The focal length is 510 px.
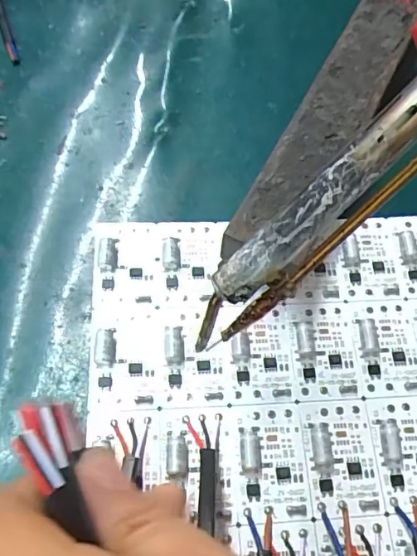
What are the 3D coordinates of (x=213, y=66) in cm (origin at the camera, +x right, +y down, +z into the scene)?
(0.3, -10.9, 26.7)

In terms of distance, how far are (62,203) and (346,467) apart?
0.156 metres

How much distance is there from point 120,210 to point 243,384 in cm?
9.2

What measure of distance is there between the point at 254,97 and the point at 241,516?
19.2 cm

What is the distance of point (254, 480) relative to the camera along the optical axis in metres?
0.176

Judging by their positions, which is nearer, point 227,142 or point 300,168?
point 300,168

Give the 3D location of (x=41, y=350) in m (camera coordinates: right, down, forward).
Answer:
(-0.063, 0.027, 0.195)

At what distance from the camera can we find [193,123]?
0.249 m

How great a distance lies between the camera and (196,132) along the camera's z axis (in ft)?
0.810

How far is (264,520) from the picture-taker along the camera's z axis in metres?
0.171

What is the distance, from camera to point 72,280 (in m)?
0.209

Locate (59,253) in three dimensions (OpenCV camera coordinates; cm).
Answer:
(-6.2, -1.0, 21.4)

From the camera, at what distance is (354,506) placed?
174mm

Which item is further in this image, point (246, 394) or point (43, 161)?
point (43, 161)

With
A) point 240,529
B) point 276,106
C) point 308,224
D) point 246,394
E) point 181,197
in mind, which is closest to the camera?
point 308,224

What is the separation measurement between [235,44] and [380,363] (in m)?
0.183

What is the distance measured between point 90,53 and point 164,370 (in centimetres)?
17.3

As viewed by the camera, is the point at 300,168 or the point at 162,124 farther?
the point at 162,124

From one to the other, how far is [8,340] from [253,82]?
0.563 feet

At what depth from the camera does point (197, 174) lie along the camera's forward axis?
9.29 inches

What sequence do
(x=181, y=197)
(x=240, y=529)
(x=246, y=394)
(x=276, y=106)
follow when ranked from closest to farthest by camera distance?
(x=240, y=529) → (x=246, y=394) → (x=181, y=197) → (x=276, y=106)

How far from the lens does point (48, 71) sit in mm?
259

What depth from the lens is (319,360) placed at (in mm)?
197
